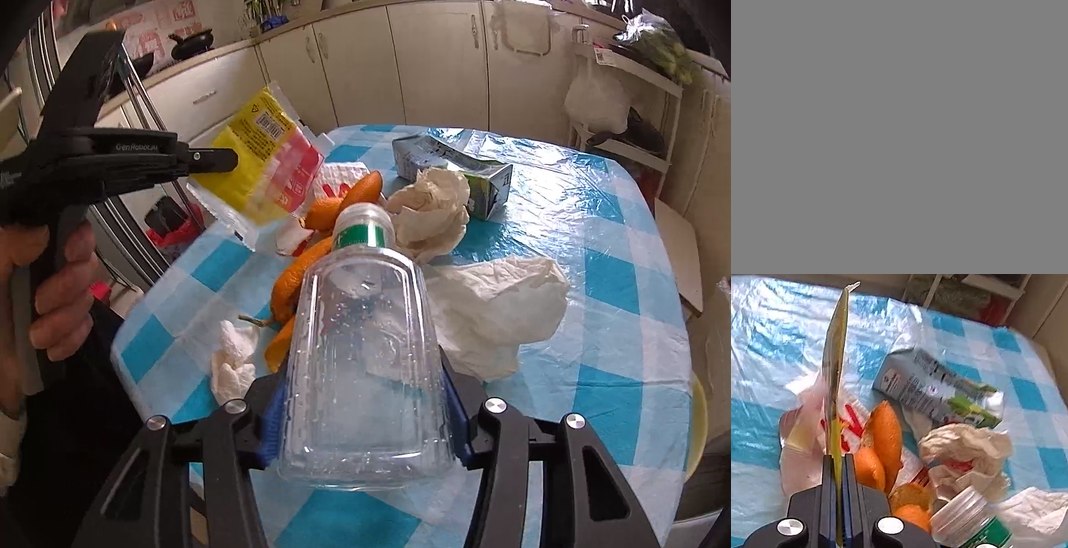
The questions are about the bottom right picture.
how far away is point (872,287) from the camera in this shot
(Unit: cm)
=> 116.9 centimetres
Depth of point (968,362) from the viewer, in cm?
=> 39.9 centimetres
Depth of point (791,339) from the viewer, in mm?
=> 297 millimetres
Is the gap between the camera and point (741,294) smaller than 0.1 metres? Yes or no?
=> no
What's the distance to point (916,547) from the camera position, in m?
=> 0.074 metres
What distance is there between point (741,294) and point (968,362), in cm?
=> 29.5 centimetres
